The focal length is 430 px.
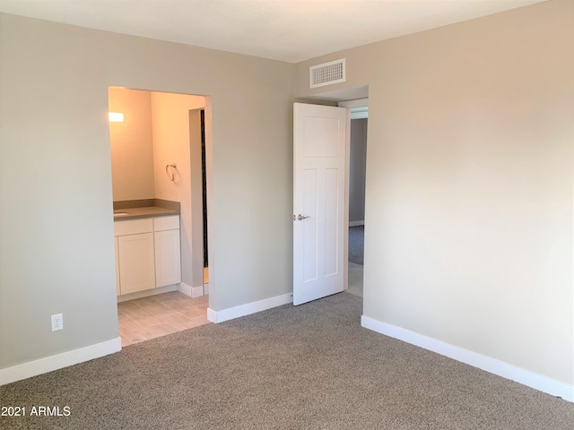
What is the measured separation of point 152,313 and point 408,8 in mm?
3474

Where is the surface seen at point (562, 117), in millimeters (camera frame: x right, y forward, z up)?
(1683, 2604, 594)

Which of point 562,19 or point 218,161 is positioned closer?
point 562,19

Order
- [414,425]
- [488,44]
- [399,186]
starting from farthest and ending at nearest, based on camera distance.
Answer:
[399,186]
[488,44]
[414,425]

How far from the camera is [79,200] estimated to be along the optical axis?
3.15m

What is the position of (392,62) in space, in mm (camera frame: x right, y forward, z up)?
(859, 3477, 1246)

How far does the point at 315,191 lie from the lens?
172 inches

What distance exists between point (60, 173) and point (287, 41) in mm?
2023

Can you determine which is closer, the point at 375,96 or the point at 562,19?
the point at 562,19

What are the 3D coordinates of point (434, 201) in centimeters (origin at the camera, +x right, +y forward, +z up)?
(114, 330, 11)

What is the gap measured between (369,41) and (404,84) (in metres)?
0.49

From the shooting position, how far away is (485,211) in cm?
301

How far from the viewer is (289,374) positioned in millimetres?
3023

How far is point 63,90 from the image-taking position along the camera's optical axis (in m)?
3.03

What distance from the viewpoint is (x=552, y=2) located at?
2578 millimetres

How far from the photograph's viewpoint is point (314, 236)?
4426mm

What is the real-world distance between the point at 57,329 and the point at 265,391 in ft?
5.26

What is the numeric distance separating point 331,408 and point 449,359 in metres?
1.17

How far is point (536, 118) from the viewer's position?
2.71m

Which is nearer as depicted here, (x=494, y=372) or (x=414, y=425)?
(x=414, y=425)

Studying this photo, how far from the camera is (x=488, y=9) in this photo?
9.04ft

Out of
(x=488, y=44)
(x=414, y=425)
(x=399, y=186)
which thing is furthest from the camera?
(x=399, y=186)

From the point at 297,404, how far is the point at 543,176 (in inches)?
83.3
